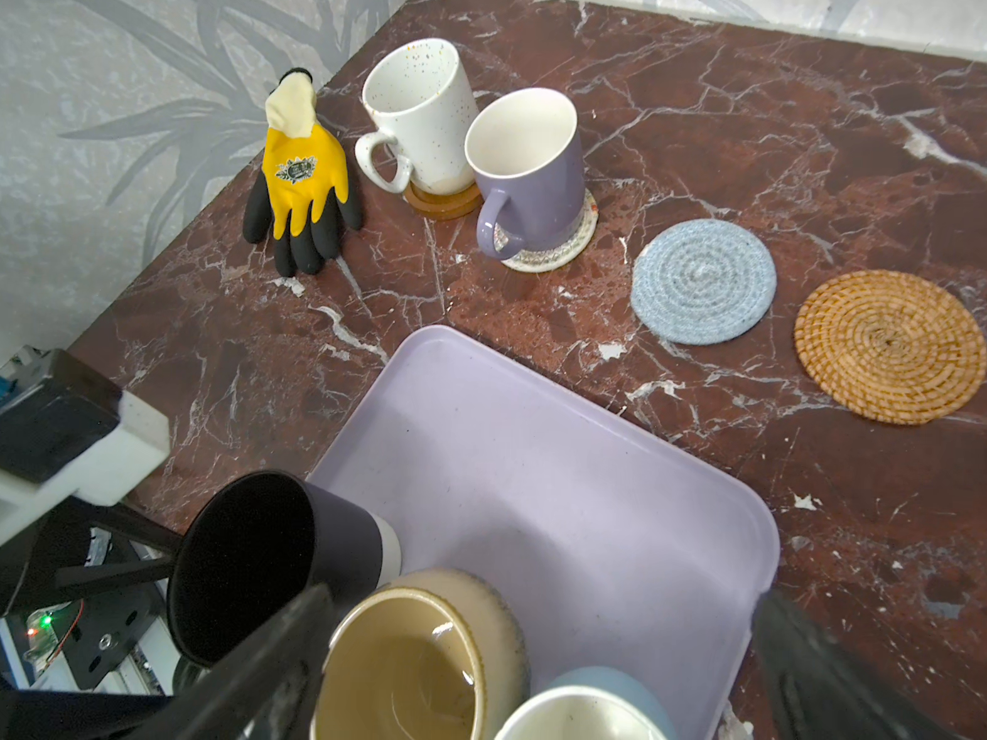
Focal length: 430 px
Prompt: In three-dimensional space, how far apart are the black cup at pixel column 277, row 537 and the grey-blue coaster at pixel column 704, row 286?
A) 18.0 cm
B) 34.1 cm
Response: B

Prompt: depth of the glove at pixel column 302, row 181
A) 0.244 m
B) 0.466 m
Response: B

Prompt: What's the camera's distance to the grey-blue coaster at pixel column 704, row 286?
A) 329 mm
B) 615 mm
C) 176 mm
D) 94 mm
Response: A

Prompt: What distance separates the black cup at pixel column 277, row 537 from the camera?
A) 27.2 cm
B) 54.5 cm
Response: A

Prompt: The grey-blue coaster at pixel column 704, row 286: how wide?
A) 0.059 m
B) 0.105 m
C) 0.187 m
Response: B

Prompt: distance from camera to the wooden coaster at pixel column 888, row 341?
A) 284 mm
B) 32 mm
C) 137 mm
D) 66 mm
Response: A

